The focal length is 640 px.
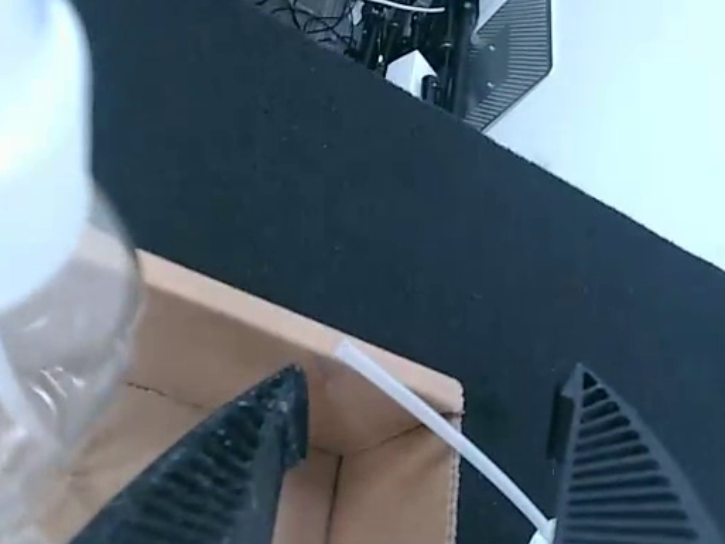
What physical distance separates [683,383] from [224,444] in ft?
0.627

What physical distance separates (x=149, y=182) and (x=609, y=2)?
0.483 metres

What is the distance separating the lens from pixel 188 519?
87 millimetres

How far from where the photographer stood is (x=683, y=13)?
470 millimetres

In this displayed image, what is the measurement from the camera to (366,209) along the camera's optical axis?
7.64 inches

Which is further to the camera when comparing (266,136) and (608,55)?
(608,55)

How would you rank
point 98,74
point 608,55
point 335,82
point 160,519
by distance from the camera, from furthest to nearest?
point 608,55 → point 335,82 → point 98,74 → point 160,519

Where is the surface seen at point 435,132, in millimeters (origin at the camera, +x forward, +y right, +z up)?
(215, 25, 47)

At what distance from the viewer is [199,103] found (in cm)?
18.0

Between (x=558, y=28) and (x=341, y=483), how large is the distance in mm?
514

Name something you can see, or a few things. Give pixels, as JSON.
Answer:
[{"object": "thin white tube", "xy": [485, 466]}, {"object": "capped bottle", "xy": [2, 232]}]

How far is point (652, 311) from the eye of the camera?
0.239m

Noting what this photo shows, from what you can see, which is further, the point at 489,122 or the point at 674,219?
the point at 489,122

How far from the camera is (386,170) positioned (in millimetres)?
202

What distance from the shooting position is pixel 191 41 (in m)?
0.185

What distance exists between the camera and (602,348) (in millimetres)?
221

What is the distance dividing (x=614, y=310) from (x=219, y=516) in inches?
7.08

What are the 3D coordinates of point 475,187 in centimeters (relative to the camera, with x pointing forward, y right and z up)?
(21.7, 3.8, 2.9)
